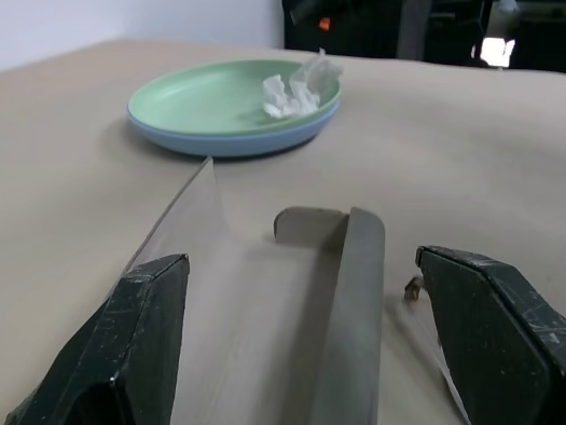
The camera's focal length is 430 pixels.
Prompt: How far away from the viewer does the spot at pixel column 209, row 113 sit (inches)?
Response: 15 in.

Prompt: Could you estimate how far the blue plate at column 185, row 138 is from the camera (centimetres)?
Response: 31 cm.

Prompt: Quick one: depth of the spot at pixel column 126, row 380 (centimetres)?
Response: 6 cm.

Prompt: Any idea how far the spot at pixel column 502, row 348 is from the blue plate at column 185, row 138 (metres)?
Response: 0.27 m.

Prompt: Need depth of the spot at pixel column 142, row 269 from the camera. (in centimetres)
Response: 9 cm.

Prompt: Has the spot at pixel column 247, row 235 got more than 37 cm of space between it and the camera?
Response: Nope.

